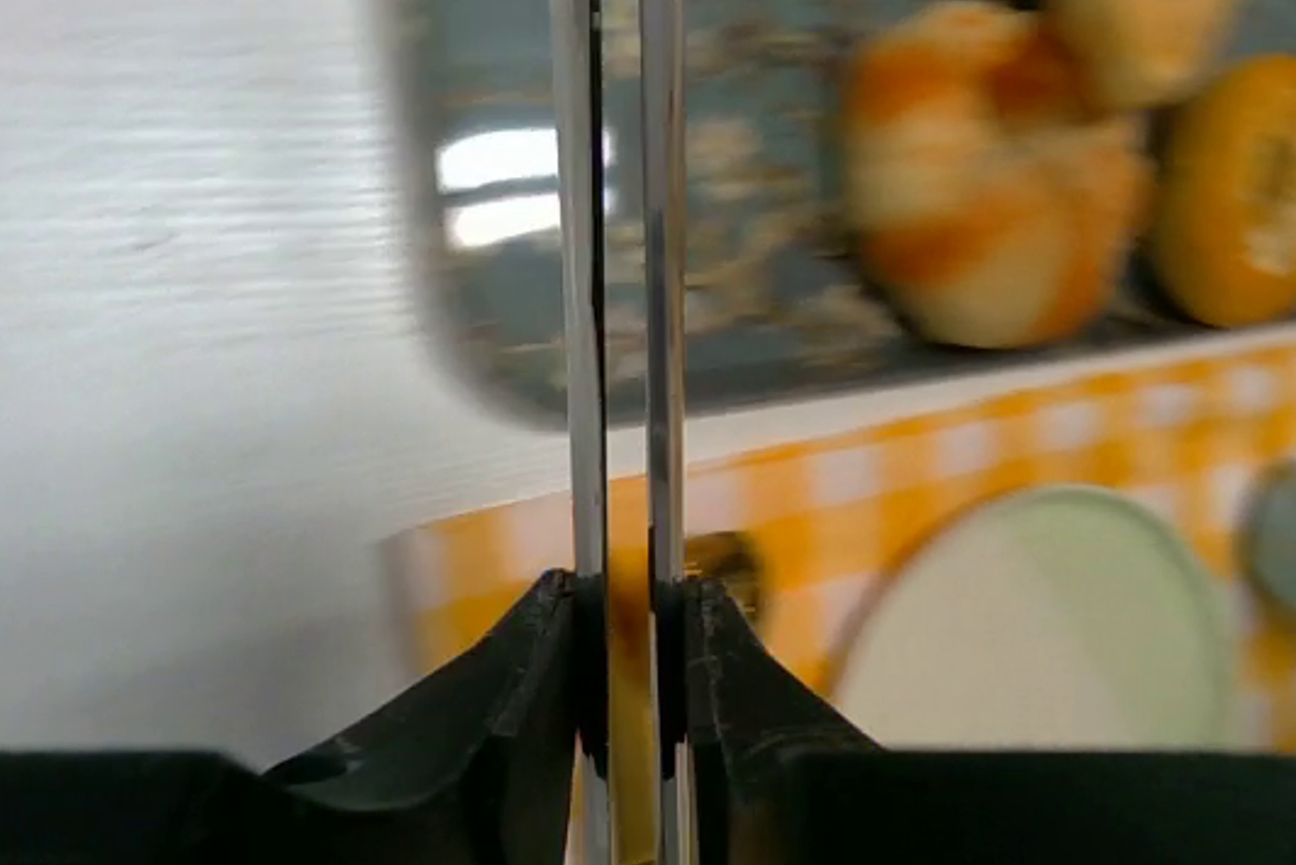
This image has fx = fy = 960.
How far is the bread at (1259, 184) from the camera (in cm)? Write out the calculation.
Physical span ≈ 9.9 cm
Opposite edges: (1235, 327), (1282, 53)
Span in pixels = sqrt((1282 - 1235)^2 + (327 - 53)^2) = 278 px
Distance = focal length * physical span / span in pixels = 960 * 9.9 / 278 = 34.2 cm
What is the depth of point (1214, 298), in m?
0.355
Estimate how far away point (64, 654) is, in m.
0.233
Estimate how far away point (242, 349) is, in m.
0.242
